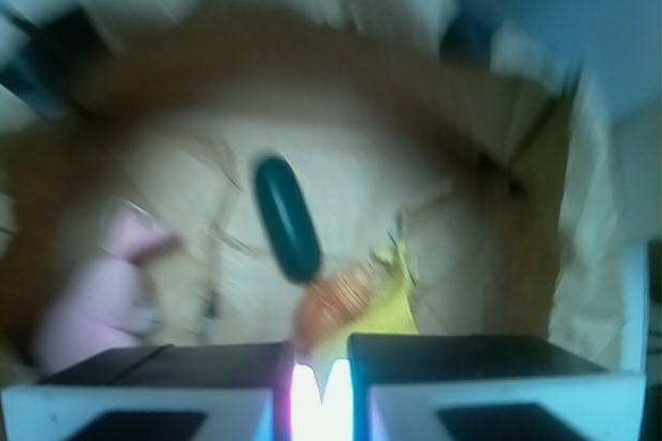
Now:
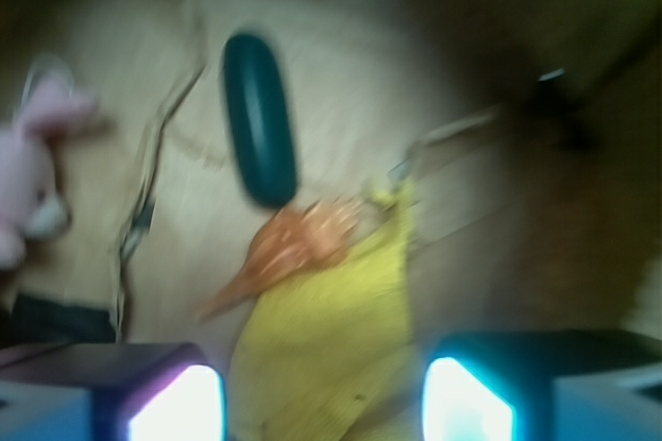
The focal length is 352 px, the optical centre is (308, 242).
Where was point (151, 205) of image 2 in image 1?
[219, 295]
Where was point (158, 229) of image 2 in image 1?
[228, 312]
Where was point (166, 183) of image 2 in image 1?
[226, 276]
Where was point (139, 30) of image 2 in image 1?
[185, 169]
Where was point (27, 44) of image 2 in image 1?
[101, 192]
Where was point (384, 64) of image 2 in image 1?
[365, 158]
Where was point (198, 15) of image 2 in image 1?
[225, 151]
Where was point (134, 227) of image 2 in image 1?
[209, 314]
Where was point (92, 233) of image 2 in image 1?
[179, 324]
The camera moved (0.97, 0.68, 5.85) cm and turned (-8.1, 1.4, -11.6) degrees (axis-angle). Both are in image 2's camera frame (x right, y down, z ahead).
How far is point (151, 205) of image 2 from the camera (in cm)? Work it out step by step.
Match in image 1: (219, 295)
Lens distortion: small
Corrected for the turn = (219, 295) rotated by (8.1, -1.4, 11.6) degrees = (207, 226)
Disparity in x = 207 - 151 = 56 px
Pixels from centre = 207 - 308 = -101 px
Depth = (focal length * move right - pixels from centre * move ahead) / disparity = (352 * 0.97 - (-101) * 5.85) / 56 = (341.44 - (-590.85)) / 56 = 932.29 / 56 = 16.6 cm
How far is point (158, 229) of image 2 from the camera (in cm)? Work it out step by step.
Match in image 1: (228, 312)
Lens distortion: small
Corrected for the turn = (228, 312) rotated by (8.1, -1.4, 11.6) degrees = (213, 244)
Disparity in x = 213 - 158 = 55 px
Pixels from centre = 213 - 308 = -95 px
Depth = (focal length * move right - pixels from centre * move ahead) / disparity = (352 * 0.97 - (-95) * 5.85) / 55 = (341.44 - (-555.75)) / 55 = 897.19 / 55 = 16.3 cm
